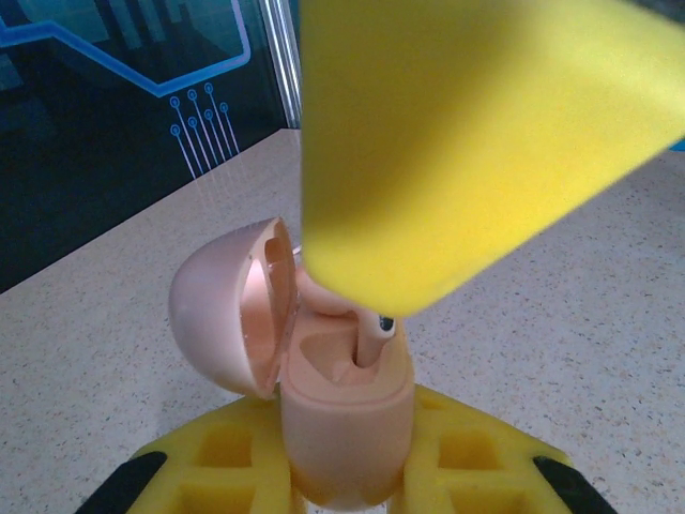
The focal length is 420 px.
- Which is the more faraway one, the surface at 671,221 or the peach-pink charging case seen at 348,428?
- The more distant is the surface at 671,221.
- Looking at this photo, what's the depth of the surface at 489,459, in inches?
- Around 2.5 inches.
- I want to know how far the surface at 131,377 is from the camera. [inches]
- It's 14.1 inches away.
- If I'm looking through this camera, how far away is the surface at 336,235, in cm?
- 4.4 centimeters from the camera.
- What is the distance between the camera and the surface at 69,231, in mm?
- It's about 561 millimeters away.
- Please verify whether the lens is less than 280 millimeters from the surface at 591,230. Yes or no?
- No.
